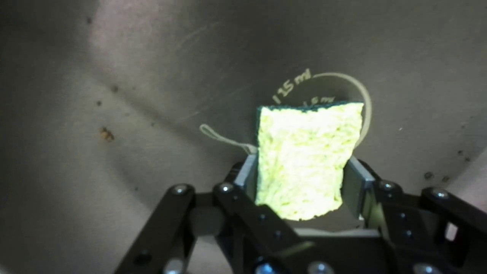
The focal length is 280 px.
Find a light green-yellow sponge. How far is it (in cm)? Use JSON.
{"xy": [308, 137], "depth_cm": 13.7}
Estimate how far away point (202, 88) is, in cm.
13.9
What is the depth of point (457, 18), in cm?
13.0
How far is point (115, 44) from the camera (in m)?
0.125
